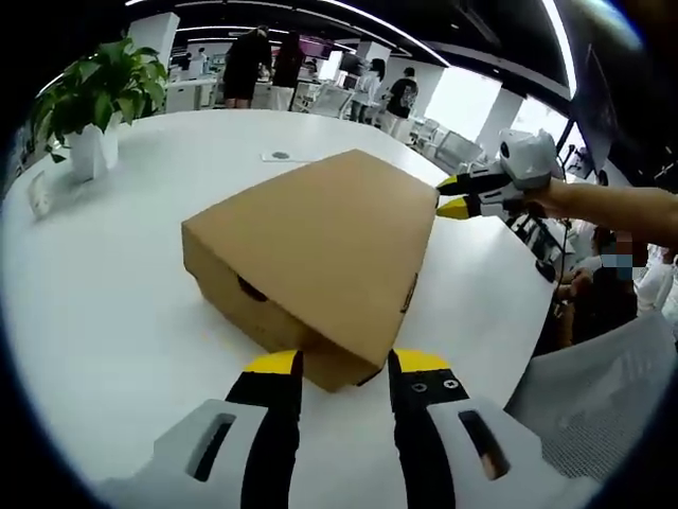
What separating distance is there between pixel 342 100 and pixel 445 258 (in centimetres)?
257.9

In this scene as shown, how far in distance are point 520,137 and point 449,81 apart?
20.397ft

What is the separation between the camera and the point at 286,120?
0.729m

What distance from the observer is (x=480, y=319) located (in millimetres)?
276

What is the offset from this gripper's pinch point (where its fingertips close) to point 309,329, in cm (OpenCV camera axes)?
(-1.6, -1.2, -1.8)

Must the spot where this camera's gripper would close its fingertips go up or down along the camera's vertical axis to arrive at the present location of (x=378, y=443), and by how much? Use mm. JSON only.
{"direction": "down", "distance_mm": 109}

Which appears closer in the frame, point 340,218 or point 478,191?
point 340,218

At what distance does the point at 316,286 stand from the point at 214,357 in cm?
12.1

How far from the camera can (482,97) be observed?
3.575 m

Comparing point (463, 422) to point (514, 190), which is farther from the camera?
point (514, 190)

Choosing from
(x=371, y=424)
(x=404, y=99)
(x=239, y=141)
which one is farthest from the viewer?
(x=404, y=99)

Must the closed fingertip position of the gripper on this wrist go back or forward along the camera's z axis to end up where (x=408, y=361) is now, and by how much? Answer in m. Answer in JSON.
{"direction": "back", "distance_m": 0.032}

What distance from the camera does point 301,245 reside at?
0.461ft

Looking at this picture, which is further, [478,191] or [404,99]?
[404,99]

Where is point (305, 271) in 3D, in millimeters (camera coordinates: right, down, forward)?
(-24, 11, 127)

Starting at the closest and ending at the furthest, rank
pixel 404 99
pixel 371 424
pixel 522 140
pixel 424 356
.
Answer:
pixel 424 356
pixel 371 424
pixel 522 140
pixel 404 99

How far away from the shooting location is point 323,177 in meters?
0.218

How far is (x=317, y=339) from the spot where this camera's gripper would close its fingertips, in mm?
21

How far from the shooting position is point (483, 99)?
3.582 m

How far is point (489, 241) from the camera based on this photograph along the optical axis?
0.488 metres

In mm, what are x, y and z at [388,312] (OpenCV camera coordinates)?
(24, 34, 123)

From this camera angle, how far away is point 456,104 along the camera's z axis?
13.581 ft

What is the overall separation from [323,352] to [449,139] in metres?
3.617

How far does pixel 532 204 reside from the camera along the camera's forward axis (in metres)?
0.214

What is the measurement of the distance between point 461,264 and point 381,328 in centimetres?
31.0

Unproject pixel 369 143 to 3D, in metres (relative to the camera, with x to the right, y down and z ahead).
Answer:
(0.083, -0.402, 0.755)

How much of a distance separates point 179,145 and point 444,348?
2.170 feet
